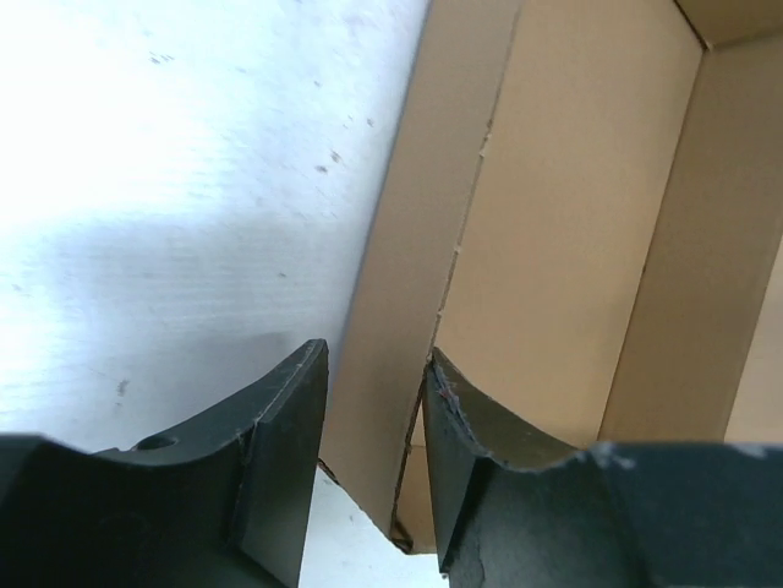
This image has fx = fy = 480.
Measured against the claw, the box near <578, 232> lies right.
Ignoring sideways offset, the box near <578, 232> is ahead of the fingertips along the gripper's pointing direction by 9.1 cm.
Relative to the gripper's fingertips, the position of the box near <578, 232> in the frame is higher.
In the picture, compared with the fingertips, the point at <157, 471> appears lower.
